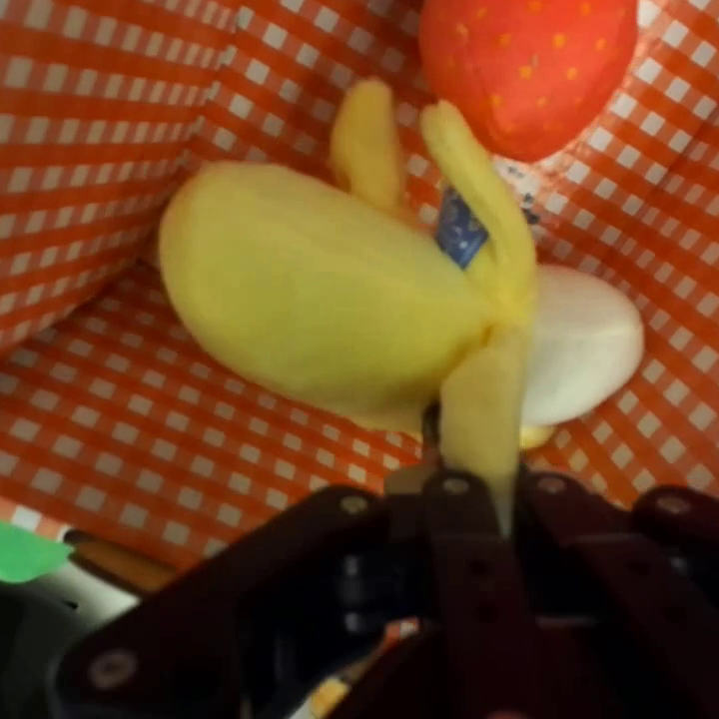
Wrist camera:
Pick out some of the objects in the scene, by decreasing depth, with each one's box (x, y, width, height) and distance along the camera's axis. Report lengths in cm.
- white egg: [522, 266, 122, 161]; 17.8 cm
- red plush strawberry: [419, 0, 218, 162]; 15.7 cm

